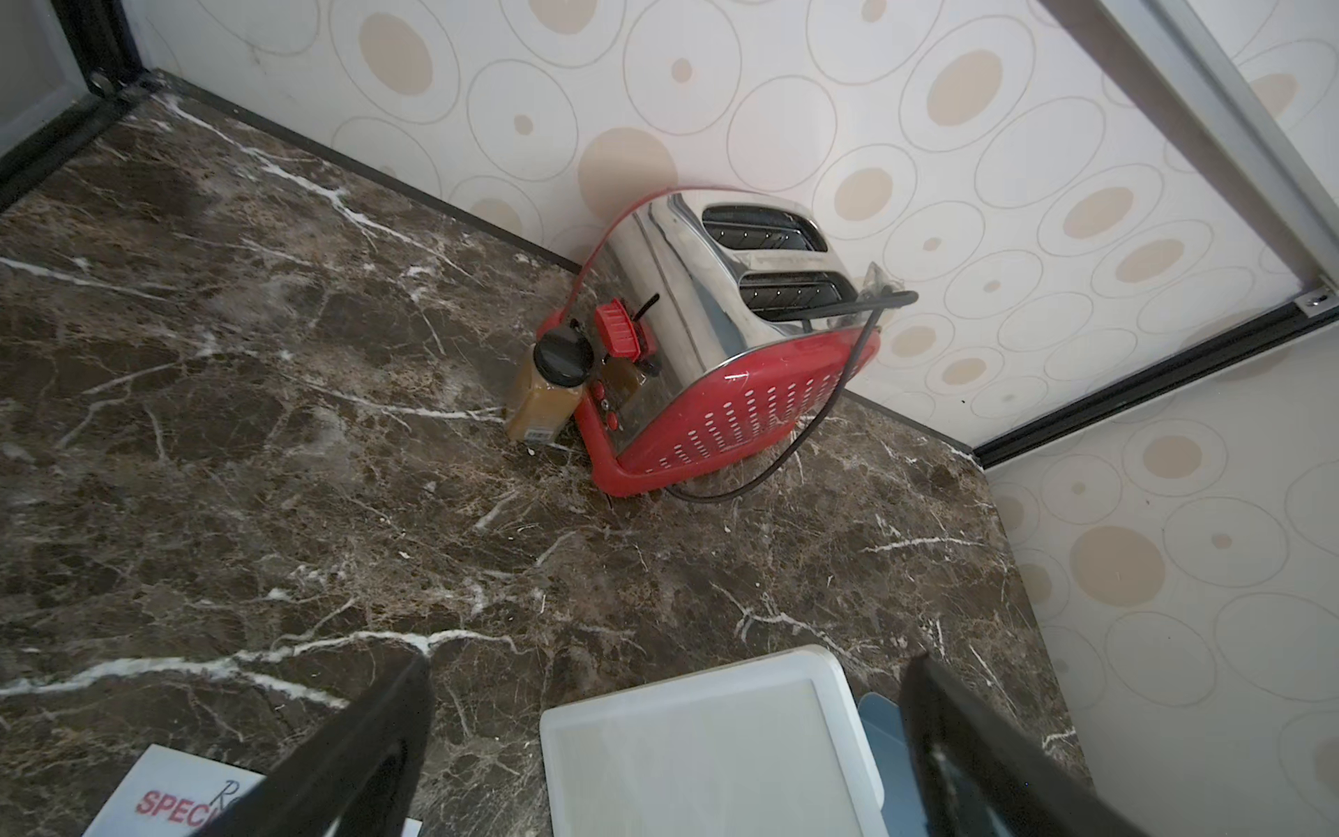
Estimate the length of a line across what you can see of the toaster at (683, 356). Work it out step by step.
True span: about 29.0 cm
Edges: (592, 470), (803, 208)
Apparent span = sqrt((803 - 592)^2 + (470 - 208)^2) = 336 px
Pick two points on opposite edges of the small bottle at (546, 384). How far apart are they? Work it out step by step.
True span: about 5.0 cm
Edges: (518, 374), (581, 397)
Apparent span = sqrt((581 - 518)^2 + (397 - 374)^2) = 67 px
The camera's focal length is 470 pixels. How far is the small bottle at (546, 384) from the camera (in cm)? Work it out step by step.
Distance from the camera = focal length * true span / apparent span = 470 * 5.0 / 67 = 35.1 cm
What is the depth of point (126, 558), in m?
0.261
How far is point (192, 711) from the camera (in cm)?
24.7
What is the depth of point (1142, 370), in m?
0.681
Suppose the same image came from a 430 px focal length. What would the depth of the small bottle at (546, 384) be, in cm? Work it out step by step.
Distance from the camera = focal length * true span / apparent span = 430 * 5.0 / 67 = 32.1 cm
